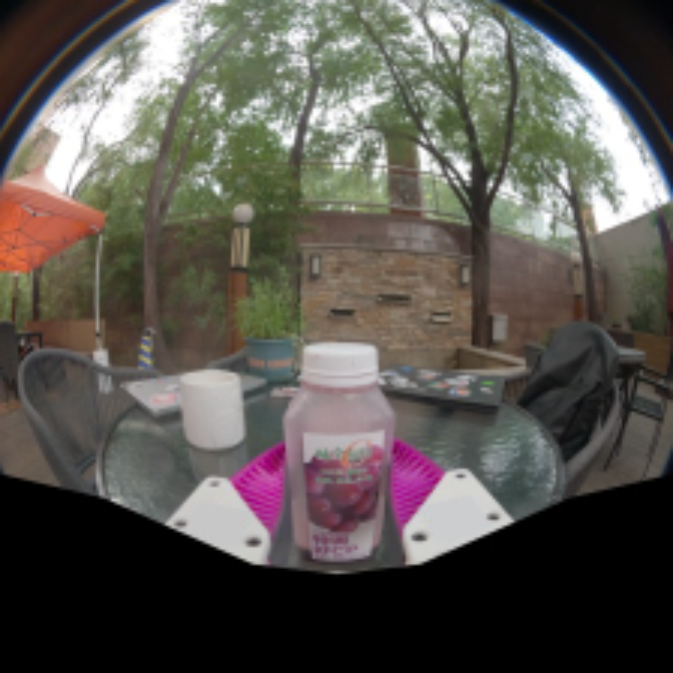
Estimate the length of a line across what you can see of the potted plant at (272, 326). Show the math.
Physical size ≈ 14.9 cm
Endpoints: (245, 334), (298, 320)
Size in the image = sqrt((298 - 245)^2 + (334 - 320)^2) = 55 px
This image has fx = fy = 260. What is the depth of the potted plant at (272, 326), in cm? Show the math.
Depth = focal length * physical size / size in the image = 260 * 14.9 / 55 = 70.4 cm
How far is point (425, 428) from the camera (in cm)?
40.0
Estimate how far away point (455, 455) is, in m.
0.299
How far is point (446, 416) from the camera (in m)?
0.450
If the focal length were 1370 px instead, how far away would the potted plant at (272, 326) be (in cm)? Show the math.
Depth = focal length * physical size / size in the image = 1370 * 14.9 / 55 = 371.1 cm
